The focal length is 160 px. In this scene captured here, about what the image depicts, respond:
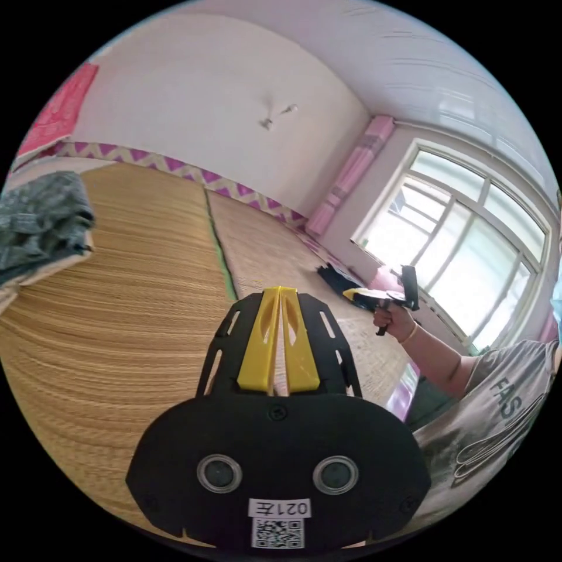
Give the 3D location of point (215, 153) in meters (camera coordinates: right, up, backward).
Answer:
(-0.933, 1.861, -1.761)

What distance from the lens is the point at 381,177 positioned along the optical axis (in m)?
2.273

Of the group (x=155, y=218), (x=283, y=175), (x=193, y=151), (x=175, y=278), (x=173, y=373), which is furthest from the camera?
(x=283, y=175)

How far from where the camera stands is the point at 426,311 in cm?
188.1

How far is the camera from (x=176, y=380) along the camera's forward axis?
264 millimetres

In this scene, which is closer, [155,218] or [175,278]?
[175,278]

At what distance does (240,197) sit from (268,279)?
2.169 metres

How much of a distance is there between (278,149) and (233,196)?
1064 millimetres

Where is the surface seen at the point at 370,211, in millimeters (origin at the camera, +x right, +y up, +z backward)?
(1564, 1326, -2496)

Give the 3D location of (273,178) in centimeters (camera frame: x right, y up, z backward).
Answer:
(-14.1, 180.4, -241.9)

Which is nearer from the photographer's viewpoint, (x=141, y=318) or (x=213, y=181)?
(x=141, y=318)

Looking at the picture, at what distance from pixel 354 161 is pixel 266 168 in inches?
65.96

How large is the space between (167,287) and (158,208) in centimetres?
72.5

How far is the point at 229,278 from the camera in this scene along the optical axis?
65.1cm

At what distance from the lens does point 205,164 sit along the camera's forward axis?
180.0 cm

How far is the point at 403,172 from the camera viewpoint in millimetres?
2127

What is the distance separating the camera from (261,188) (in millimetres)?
2466

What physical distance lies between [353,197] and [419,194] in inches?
51.84

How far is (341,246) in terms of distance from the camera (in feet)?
9.420

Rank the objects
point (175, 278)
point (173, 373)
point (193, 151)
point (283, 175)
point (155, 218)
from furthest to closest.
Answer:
point (283, 175) → point (193, 151) → point (155, 218) → point (175, 278) → point (173, 373)

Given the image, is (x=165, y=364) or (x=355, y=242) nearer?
(x=165, y=364)

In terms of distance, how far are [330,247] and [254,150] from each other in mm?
2140

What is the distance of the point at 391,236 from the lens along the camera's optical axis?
2.428 meters
